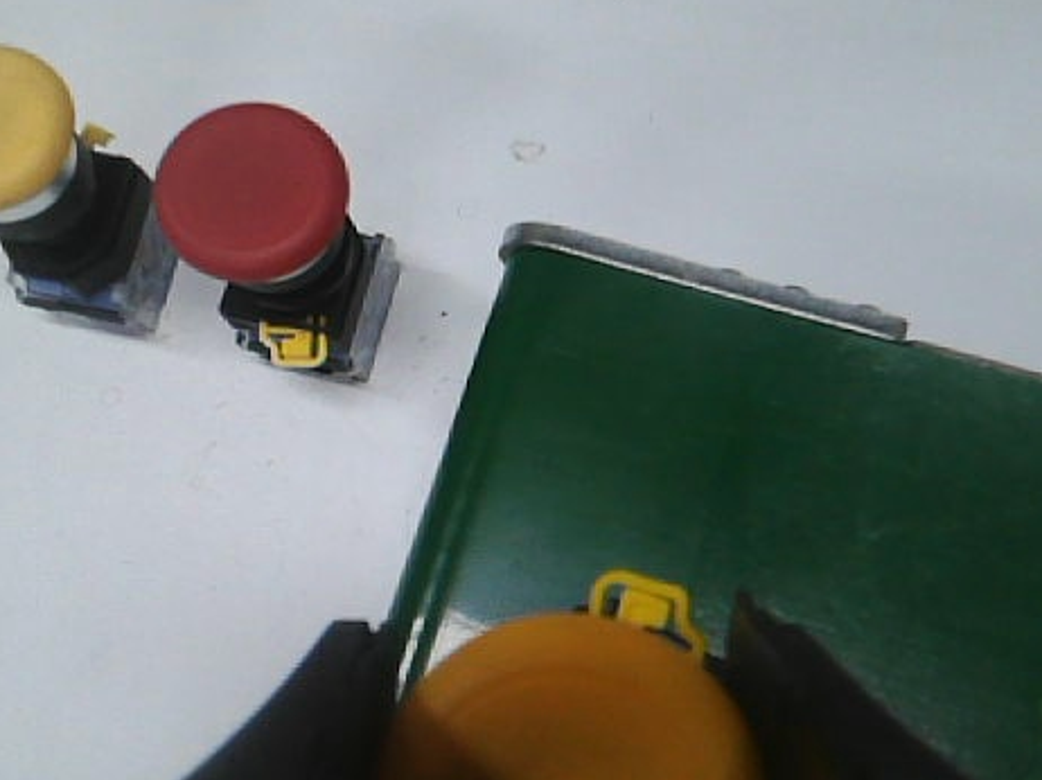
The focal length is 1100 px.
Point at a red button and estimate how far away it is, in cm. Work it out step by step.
Pixel: (251, 185)
Edge pixels: (156, 193), (348, 193)
Size in the image = 348 − 156 = 192 px
Real size ≈ 3.7 cm
Depth = focal length × real size ÷ size in the image = 1100 × 3.7 ÷ 192 = 21.2 cm
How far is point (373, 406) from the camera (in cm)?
28.3
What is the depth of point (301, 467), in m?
0.279
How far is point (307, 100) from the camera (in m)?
0.305
